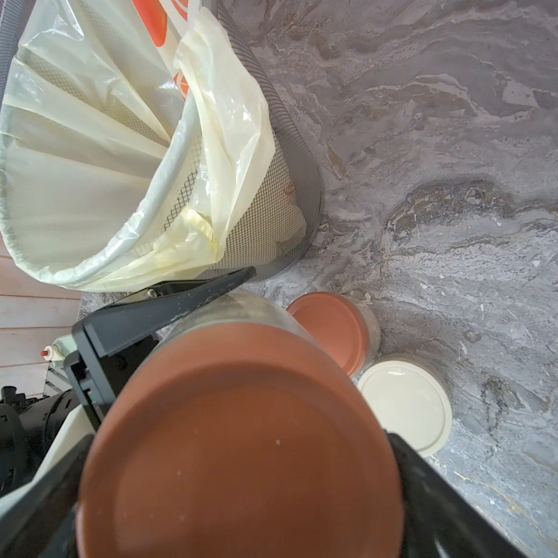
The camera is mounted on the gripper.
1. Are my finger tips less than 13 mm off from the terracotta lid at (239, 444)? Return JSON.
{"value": false}
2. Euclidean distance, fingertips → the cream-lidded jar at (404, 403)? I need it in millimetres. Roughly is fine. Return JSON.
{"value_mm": 244}
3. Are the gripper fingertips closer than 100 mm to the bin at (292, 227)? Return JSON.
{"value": false}
